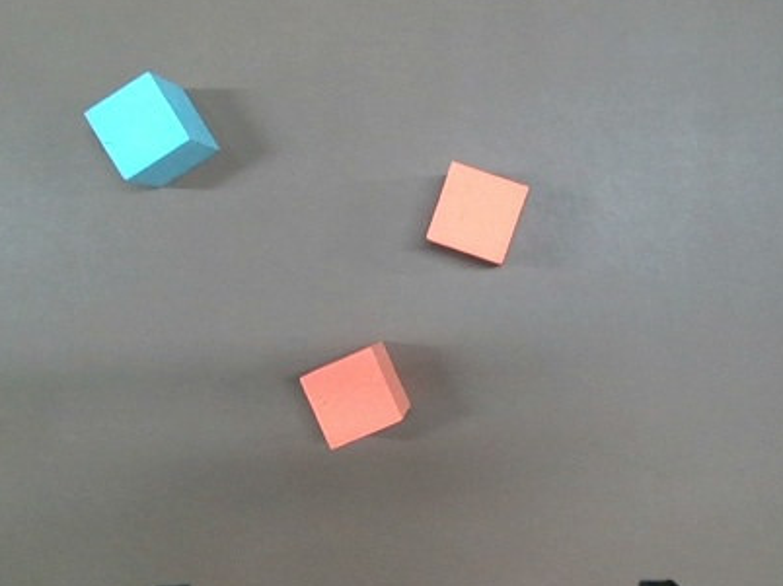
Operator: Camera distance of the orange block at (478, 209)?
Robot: Around 54.4 cm.
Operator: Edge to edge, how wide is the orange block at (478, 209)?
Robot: Around 5.9 cm.
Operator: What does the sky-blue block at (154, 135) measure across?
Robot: Around 7.3 cm.
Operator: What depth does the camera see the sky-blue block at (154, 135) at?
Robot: Around 55.1 cm.
